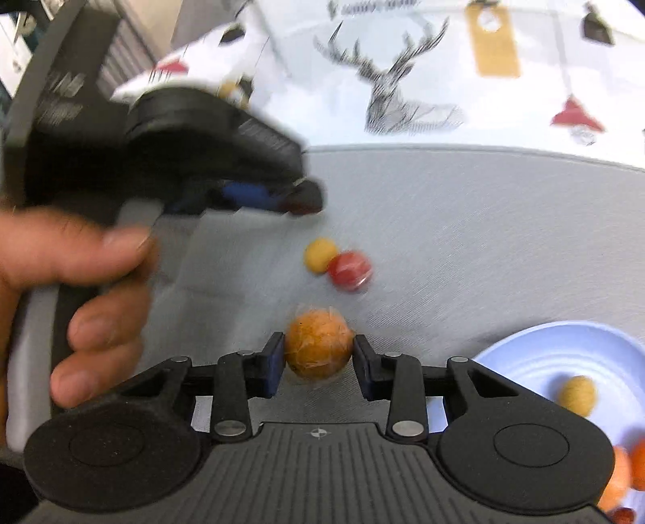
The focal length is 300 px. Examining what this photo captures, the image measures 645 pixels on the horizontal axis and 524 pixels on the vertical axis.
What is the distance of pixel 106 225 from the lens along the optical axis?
9.5 cm

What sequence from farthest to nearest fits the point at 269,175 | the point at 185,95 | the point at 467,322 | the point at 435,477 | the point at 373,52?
the point at 373,52
the point at 467,322
the point at 269,175
the point at 185,95
the point at 435,477

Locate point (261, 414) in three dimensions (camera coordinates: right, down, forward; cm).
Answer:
(-4.0, 10.0, 19.0)

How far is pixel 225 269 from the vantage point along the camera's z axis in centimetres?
28.4

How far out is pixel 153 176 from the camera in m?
0.105

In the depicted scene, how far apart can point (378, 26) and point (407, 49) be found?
0.055m

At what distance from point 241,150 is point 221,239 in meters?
0.215

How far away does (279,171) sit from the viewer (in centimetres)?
13.5

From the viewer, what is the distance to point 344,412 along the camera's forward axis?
6.87 inches

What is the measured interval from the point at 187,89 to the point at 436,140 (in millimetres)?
284

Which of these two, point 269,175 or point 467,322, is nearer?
point 269,175

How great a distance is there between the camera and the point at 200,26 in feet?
1.462

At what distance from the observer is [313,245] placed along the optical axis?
23.6 centimetres

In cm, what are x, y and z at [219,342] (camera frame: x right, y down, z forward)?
(-8.2, 6.0, 23.7)

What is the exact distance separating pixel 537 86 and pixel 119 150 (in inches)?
16.56

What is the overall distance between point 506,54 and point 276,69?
1.111 ft

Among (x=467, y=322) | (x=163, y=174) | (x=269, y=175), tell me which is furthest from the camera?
(x=467, y=322)

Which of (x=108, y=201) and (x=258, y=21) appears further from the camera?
(x=258, y=21)

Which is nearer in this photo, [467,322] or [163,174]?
[163,174]

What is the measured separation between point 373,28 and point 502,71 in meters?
0.185

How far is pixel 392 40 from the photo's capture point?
1.040 feet

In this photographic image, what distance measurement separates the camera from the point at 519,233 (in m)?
0.202

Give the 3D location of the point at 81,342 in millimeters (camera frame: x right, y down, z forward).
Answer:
(-82, 25, 79)
